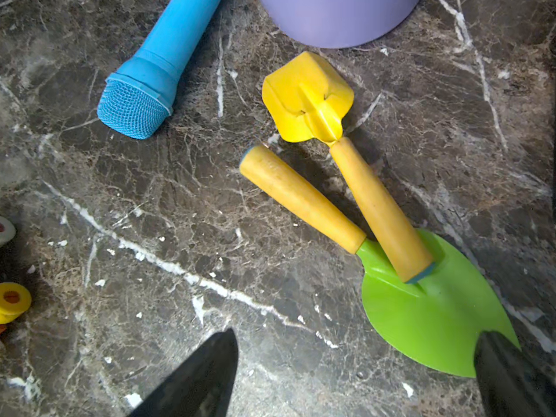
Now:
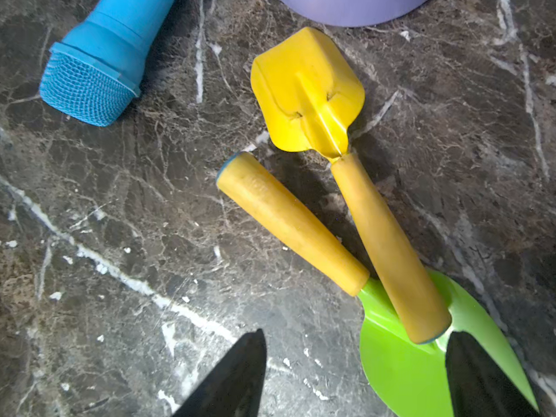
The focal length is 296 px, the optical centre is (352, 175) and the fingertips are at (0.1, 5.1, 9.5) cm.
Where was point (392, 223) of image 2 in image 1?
[382, 189]
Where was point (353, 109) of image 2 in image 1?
[345, 104]
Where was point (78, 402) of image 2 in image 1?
[119, 372]
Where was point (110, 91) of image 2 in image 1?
[151, 109]
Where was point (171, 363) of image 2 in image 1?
[201, 330]
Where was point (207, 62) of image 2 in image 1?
[226, 85]
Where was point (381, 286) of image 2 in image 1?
[377, 243]
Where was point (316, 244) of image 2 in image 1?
[321, 211]
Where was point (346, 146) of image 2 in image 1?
[341, 133]
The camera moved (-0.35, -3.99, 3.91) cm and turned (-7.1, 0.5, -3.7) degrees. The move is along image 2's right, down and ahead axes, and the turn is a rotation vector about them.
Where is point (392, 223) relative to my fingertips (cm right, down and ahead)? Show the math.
In image 1: (382, 189)
Lens distortion: small
Corrected for the turn = (382, 189) rotated by (7.1, -0.5, 3.7) degrees = (380, 154)
Shift in y = 154 - 223 = -69 px
Pixels from centre = 154 - 175 = -21 px
Depth = (focal length * move down - pixels from centre * move ahead) / shift = (296 * (-3.99) - (-21) * 3.91) / (-69) = (-1181.04 - (-82.11)) / (-69) = -1098.93 / (-69) = 15.9 cm
Right of the camera ~ 2.2 cm
Down from the camera ~ 2.4 cm
From the fingertips = (right, down, depth) - fingertips = (2.2, 2.4, 15.9) - (0.1, 5.1, 9.5) = (2.1, -2.7, 6.4) cm
Between the fingers? no
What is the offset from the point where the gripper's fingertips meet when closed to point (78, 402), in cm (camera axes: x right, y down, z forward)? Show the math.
In image 1: (119, 372)
Lens distortion: small
Corrected for the turn = (119, 372) rotated by (7.1, -0.5, 3.7) degrees = (120, 310)
Shift in y = 310 - 402 = -92 px
Pixels from centre = 310 - 175 = 135 px
Depth = (focal length * move down - pixels from centre * move ahead) / shift = (296 * (-3.99) - 135 * 3.91) / (-92) = (-1181.04 - 527.85) / (-92) = -1708.89 / (-92) = 18.6 cm
Right of the camera ~ -17.3 cm
Down from the camera ~ 13.4 cm
From the fingertips = (right, down, depth) - fingertips = (-17.3, 13.4, 18.6) - (0.1, 5.1, 9.5) = (-17.4, 8.3, 9.1) cm
Between the fingers? no
